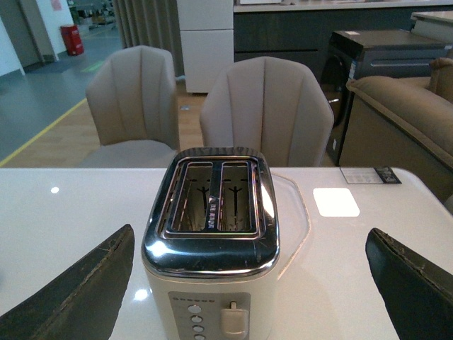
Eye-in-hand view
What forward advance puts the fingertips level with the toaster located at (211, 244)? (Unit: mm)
141 mm
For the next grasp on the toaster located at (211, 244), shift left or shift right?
left
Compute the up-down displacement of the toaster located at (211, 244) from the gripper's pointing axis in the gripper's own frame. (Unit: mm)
down 142 mm
